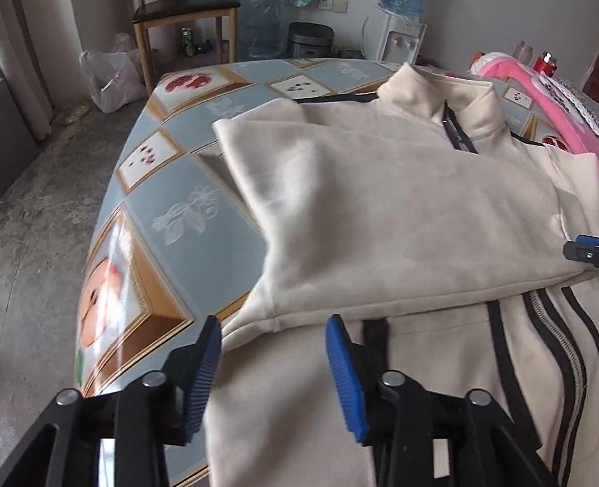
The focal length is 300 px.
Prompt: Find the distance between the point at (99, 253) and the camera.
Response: The point at (99, 253) sits 21 cm from the camera.

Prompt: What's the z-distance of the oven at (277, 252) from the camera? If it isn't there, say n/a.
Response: n/a

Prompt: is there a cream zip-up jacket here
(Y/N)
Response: Y.

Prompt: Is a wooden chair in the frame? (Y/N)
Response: Y.

